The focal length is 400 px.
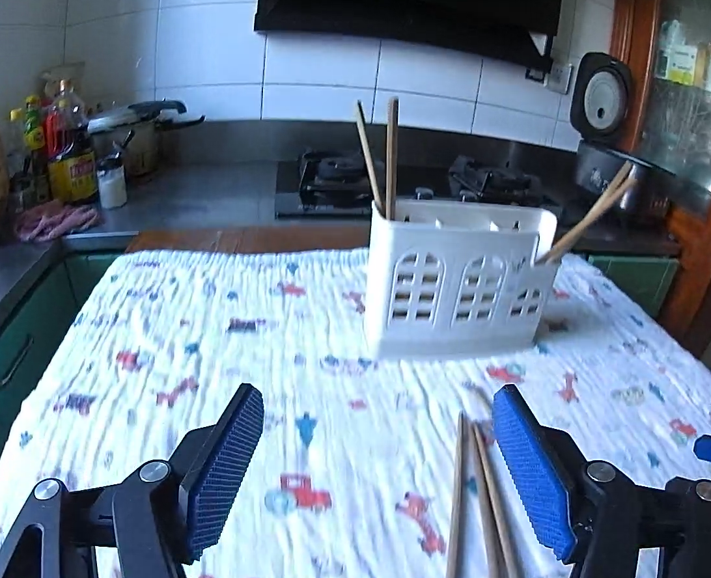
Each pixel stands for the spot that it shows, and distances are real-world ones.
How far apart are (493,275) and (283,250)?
331 millimetres

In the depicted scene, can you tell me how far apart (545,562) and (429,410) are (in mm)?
165

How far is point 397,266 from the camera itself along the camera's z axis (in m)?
0.342

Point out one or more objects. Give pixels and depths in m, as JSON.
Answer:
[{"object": "printed cloth", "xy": [217, 362], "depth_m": 0.369}]

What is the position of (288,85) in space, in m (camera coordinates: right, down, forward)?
(-0.198, -0.578, 1.032)

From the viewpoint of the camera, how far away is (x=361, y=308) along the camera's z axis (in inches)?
18.39

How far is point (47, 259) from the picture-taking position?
57.4cm

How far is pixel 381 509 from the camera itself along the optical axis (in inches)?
9.75

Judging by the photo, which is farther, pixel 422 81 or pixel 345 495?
pixel 422 81

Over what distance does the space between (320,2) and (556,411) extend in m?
1.073

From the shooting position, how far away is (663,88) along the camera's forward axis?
92.4 cm

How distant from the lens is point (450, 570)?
0.204 m

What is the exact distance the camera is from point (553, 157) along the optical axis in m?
1.242

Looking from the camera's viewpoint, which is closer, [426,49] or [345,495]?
[345,495]

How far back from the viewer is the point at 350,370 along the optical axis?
37.5 cm

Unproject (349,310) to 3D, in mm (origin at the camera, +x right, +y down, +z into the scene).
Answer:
(-7, 25, 462)

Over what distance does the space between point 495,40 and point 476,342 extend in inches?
40.58

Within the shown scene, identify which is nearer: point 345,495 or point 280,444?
point 345,495
